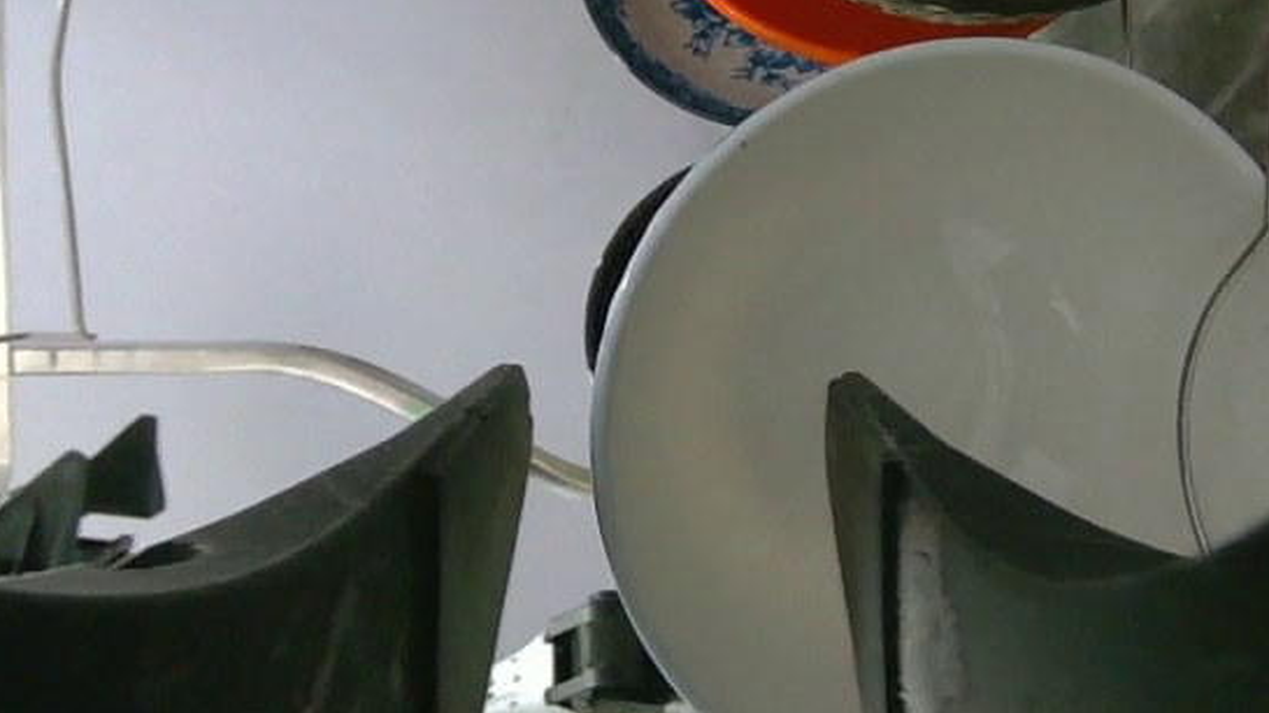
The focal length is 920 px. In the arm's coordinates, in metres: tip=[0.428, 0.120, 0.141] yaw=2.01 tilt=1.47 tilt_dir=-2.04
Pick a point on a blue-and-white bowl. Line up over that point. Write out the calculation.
Blue-and-white bowl: pixel (684, 52)
Going straight down, the gripper lands at: (748, 369)
Offset right in the image ≈ -0.140 m
Offset up in the image ≈ 0.089 m
Image right, in the arm's axes = (cos(yaw), sin(yaw)) = (cos(2.01), sin(2.01)) = (-0.425, 0.905)
Image up, in the arm's axes = (-sin(yaw), cos(yaw)) = (-0.905, -0.425)
Move = offset right × image right + offset up × image up = -0.140 × (-0.425, 0.905) + 0.089 × (-0.905, -0.425) = (-0.021, -0.165) m
Goal = tip + move = (0.428, 0.120) + (-0.021, -0.165) = (0.407, -0.045) m
Length of the move = √((-0.021)² + (-0.165)²) = 0.166 m
Lined up before the move (within 0.02 m)? 0.166 ≥ 0.02, so no
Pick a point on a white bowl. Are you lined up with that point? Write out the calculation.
White bowl: pixel (988, 226)
Going straight down, the gripper lands at: (748, 369)
Offset right in the image ≈ 0.007 m
Offset up in the image ≈ 0.023 m
Image right, in the arm's axes = (cos(yaw), sin(yaw)) = (cos(2.01), sin(2.01)) = (-0.425, 0.905)
Image up, in the arm's axes = (-sin(yaw), cos(yaw)) = (-0.905, -0.425)
Move = offset right × image right + offset up × image up = 0.007 × (-0.425, 0.905) + 0.023 × (-0.905, -0.425) = (-0.024, -0.003) m
Goal = tip + move = (0.428, 0.120) + (-0.024, -0.003) = (0.404, 0.117) m
Length of the move = √((-0.024)² + (-0.003)²) = 0.024 m
Lined up (within 0.02 m)? 0.024 ≥ 0.02, so no
